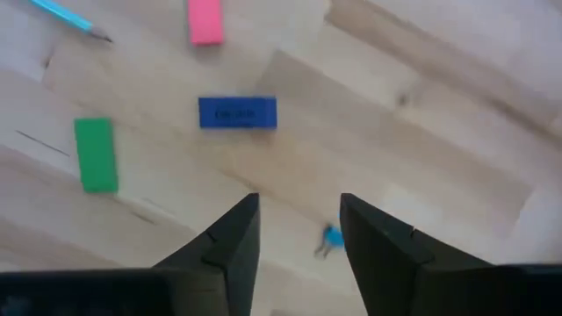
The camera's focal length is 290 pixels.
From the tips of the fingers, how far is it to the blue eraser at 237,113?
9.8 cm away.
